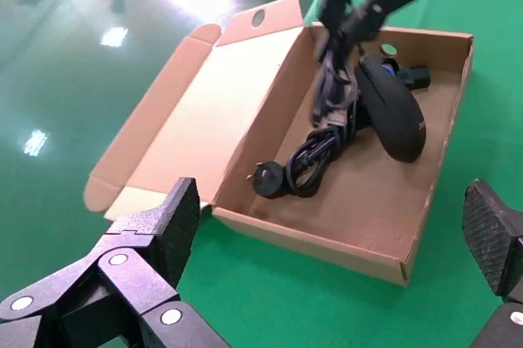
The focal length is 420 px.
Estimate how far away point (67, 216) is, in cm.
49.3
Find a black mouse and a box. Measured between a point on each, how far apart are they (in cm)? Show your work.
Black mouse: pixel (392, 108), depth ≈ 35.0 cm
Box: pixel (311, 238), depth ≈ 34.0 cm
Offset in the image plane ≈ 12.8 cm
Depth offset = 35.0 - 34.0 = 1.0 cm
Total distance = √(offset in the image plane² + depth offset²) = √(12.8² + 1.0²) = 12.8 cm
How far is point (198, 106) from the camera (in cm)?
49.4
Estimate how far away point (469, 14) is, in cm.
45.6
